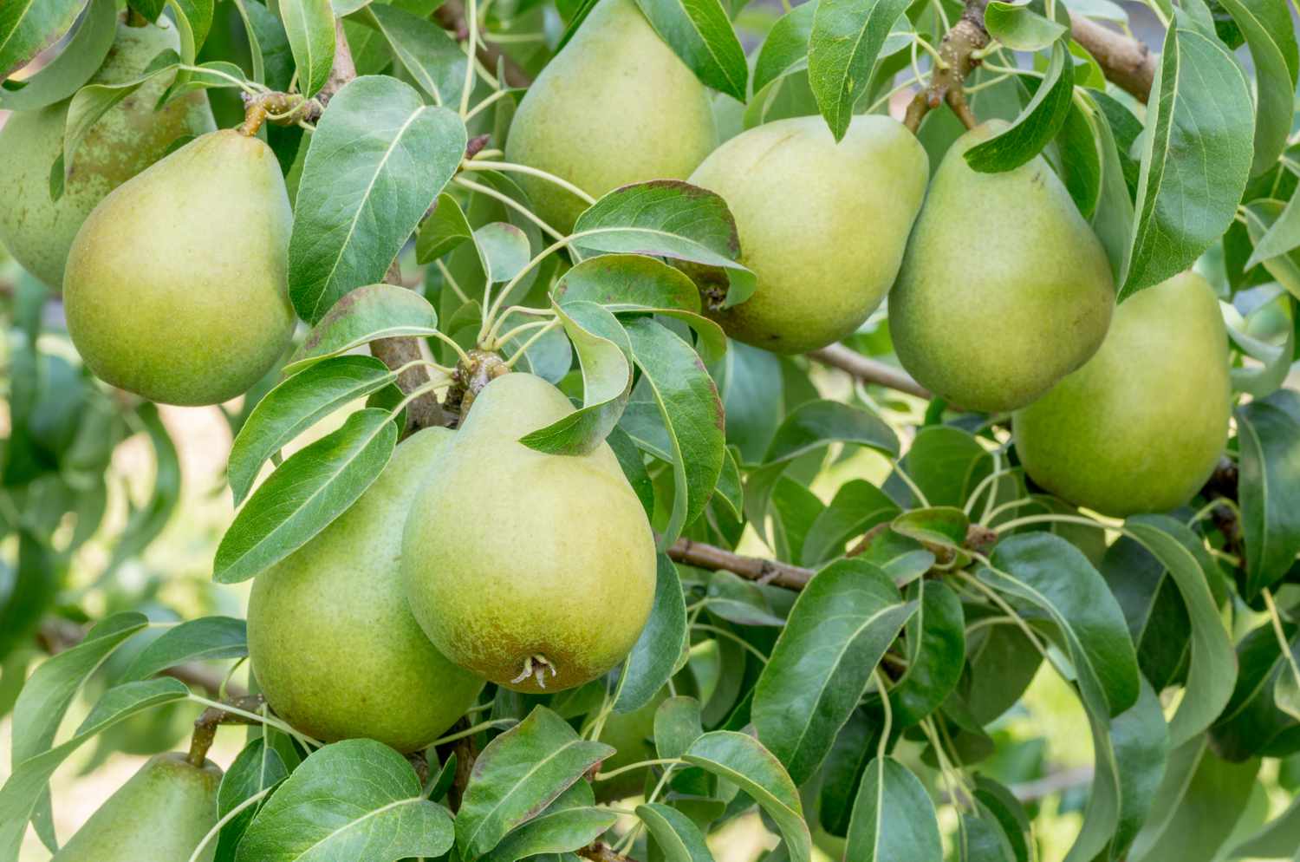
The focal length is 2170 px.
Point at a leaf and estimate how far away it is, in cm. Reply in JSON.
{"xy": [1188, 158], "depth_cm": 68.1}
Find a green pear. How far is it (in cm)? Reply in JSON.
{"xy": [527, 549], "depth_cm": 60.0}
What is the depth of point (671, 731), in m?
0.703
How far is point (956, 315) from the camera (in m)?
0.743
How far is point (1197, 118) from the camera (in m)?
0.682
